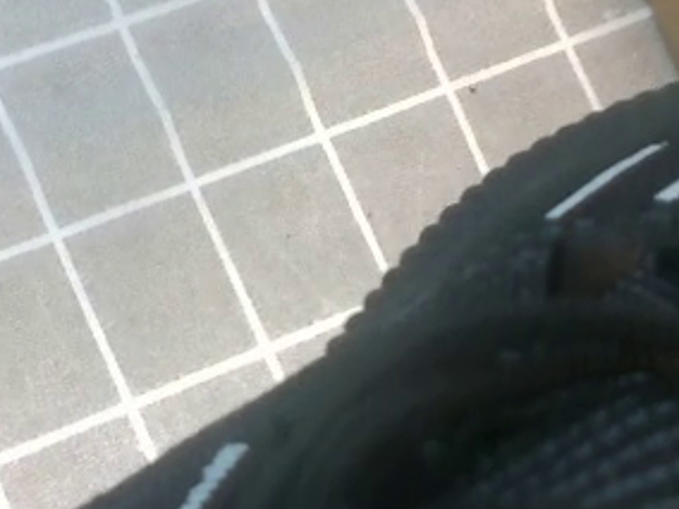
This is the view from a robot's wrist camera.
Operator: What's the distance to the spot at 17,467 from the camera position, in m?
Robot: About 0.347 m.
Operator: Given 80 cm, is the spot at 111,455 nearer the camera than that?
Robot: Yes
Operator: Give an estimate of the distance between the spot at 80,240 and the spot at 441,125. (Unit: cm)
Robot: Looks like 10.5 cm.
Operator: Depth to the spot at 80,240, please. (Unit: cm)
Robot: Roughly 36.7 cm.
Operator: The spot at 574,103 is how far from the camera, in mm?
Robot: It's roughly 414 mm from the lens.
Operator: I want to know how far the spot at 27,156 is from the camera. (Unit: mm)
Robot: The spot at 27,156 sits about 369 mm away.
